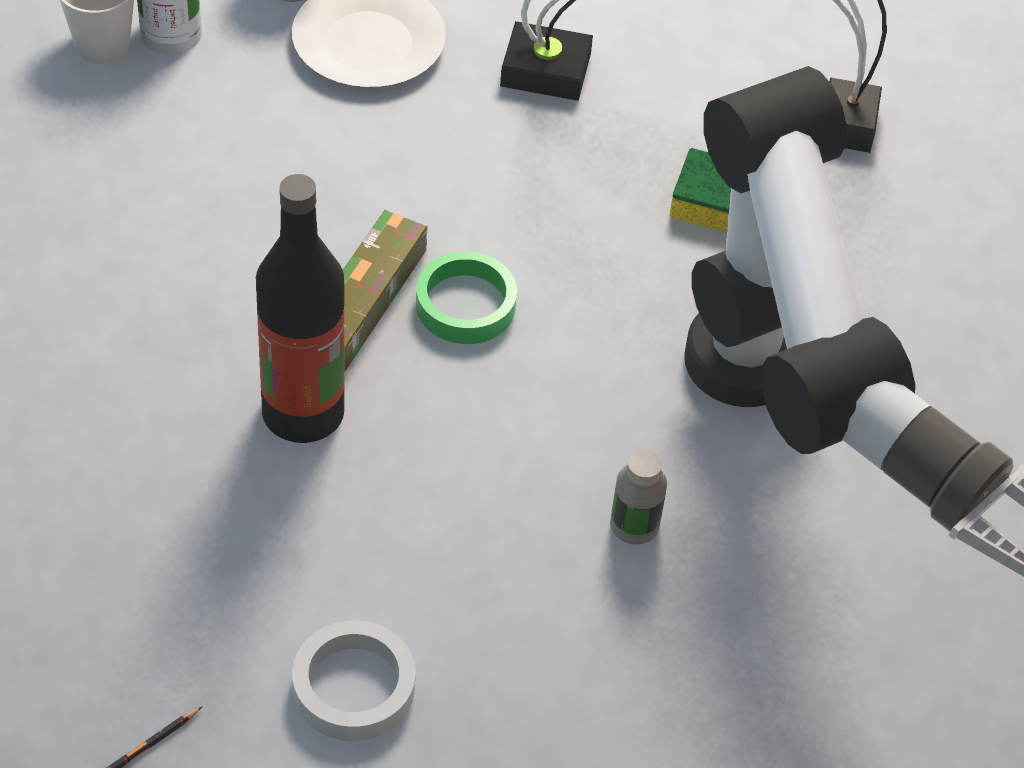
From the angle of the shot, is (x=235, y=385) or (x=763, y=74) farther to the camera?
(x=763, y=74)

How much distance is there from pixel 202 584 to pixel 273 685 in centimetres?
12.0

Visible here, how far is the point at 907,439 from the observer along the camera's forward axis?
1.803 m

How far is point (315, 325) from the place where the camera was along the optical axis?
199.2 centimetres

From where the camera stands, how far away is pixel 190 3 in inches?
93.71

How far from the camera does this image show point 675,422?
2.159 meters

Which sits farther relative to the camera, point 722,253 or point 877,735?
point 722,253

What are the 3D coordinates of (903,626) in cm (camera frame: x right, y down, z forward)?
(34.3, 21.2, 203.4)

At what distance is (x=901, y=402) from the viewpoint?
1.816 m

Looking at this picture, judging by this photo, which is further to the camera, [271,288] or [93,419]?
[93,419]

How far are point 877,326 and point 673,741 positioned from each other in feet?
1.289

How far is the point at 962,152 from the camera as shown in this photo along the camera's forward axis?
2.397 meters

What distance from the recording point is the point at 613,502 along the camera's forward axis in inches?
80.98

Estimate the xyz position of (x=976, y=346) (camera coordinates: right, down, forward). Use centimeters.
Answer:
(44.7, -3.6, 223.6)

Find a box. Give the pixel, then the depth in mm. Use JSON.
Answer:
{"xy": [378, 275], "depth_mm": 2201}

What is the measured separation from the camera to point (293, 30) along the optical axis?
2.429 meters

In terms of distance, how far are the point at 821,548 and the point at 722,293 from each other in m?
0.245

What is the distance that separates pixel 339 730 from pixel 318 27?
847mm
